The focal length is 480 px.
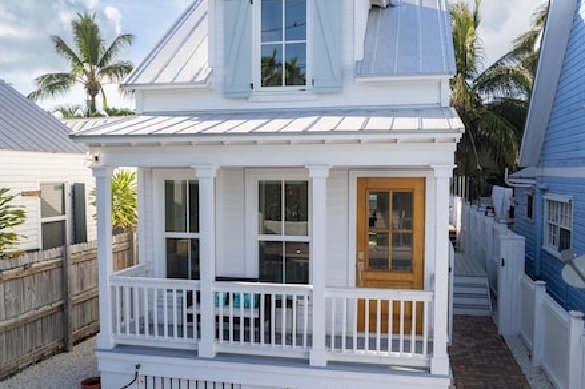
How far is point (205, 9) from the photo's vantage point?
9437 mm

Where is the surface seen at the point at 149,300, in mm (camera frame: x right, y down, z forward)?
(-2407, 1789, 8025)

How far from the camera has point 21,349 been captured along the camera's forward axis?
7289mm

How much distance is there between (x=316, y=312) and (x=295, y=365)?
0.74 meters

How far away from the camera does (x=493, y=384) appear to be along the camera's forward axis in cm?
682

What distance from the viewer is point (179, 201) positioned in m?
7.76

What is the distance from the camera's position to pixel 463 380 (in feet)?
22.9

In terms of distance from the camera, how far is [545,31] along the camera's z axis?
358 inches

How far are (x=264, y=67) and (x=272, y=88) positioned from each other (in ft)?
1.24

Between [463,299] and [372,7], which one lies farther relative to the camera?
[463,299]

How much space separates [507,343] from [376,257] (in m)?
3.35

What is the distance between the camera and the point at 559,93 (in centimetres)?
951

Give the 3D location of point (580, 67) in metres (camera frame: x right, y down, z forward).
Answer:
(5.04, -2.23, 8.38)

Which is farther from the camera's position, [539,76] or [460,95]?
[460,95]

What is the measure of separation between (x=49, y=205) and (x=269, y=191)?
6.80 meters

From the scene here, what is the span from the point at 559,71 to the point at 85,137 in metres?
8.73

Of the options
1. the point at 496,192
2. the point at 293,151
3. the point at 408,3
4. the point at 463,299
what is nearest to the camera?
the point at 293,151

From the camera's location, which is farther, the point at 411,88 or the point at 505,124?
the point at 505,124

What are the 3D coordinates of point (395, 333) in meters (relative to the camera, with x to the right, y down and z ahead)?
(1.54, 2.09, 7.11)

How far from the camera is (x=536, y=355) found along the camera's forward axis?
7429 millimetres

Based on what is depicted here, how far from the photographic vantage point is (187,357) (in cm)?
636

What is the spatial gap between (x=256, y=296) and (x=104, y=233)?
237cm

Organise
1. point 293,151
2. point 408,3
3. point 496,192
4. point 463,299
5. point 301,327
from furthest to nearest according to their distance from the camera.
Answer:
point 496,192 → point 463,299 → point 408,3 → point 301,327 → point 293,151
